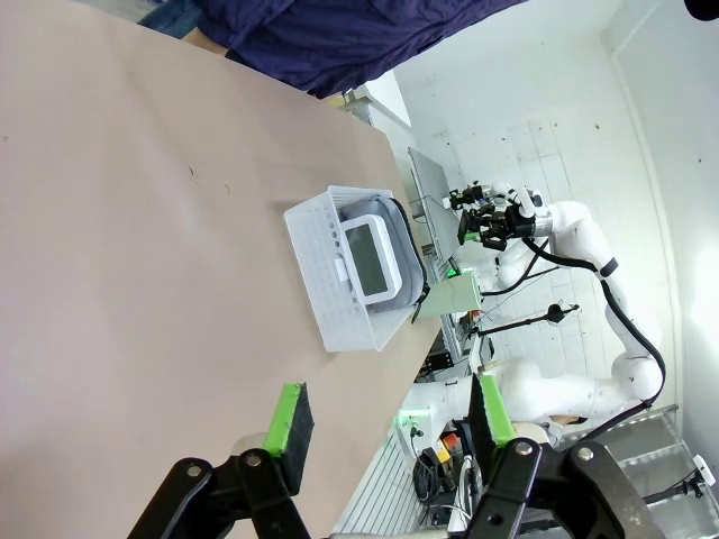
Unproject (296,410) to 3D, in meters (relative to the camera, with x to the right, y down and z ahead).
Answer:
(-0.019, 0.041, 0.118)

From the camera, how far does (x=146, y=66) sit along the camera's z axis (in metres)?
0.323

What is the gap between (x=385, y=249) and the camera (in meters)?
0.628

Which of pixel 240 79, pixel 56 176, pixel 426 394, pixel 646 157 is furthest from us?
pixel 646 157

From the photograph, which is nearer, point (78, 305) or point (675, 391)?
point (78, 305)

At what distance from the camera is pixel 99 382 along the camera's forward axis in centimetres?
23.0

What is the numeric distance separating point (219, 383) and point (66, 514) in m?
0.184

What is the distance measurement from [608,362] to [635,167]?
5.138ft

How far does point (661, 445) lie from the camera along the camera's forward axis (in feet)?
8.882

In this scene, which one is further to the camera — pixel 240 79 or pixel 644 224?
pixel 644 224

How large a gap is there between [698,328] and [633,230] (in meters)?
0.920

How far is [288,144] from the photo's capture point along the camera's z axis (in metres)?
0.567

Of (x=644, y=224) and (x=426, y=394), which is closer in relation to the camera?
(x=426, y=394)

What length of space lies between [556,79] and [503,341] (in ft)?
6.993

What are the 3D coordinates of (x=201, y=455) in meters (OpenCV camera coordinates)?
(-0.129, 0.147, 0.294)

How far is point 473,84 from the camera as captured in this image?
2.880 metres

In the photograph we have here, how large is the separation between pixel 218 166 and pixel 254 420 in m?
0.264

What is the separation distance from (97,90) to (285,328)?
1.042 ft

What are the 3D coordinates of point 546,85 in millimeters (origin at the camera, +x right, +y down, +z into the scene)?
(1441, -1461, 2675)

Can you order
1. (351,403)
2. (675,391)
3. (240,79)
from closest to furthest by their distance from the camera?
(240,79)
(351,403)
(675,391)

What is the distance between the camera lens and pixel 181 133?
0.361 metres

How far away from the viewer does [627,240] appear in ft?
8.723

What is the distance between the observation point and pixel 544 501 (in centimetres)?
8.9
